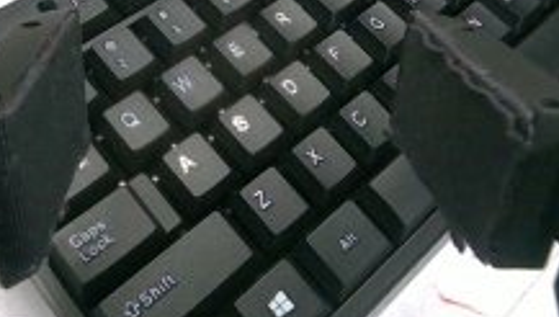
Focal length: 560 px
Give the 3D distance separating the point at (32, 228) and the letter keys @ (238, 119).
77 mm

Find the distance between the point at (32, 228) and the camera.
81 mm

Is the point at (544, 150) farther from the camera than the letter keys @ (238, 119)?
No

